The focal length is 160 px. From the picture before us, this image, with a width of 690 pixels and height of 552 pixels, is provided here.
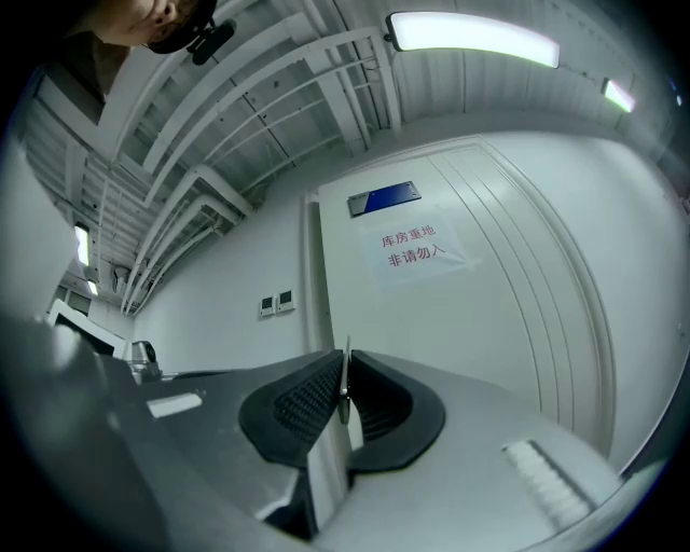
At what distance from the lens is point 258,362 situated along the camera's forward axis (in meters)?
0.568

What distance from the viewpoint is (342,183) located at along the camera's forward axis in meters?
0.711

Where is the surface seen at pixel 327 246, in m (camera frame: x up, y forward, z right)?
(0.092, 0.592, -0.083)

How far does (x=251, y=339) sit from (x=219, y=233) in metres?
0.917

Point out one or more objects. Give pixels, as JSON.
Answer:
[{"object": "strip light", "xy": [475, 40]}]

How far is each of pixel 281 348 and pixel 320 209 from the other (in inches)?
23.34

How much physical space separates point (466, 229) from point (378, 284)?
13.93 inches

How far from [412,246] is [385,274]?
5.08 inches

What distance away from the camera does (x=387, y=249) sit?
0.521 m

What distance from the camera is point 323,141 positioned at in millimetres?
806

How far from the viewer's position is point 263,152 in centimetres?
90.2

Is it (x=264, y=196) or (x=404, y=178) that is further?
(x=264, y=196)

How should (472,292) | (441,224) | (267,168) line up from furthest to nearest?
(267,168)
(441,224)
(472,292)

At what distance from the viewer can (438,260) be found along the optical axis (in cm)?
46.2

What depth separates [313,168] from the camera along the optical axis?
3.139 ft

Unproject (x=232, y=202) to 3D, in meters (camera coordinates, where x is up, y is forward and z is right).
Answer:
(0.442, 0.862, -0.751)

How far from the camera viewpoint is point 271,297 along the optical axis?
663 mm

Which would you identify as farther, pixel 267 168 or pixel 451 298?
pixel 267 168
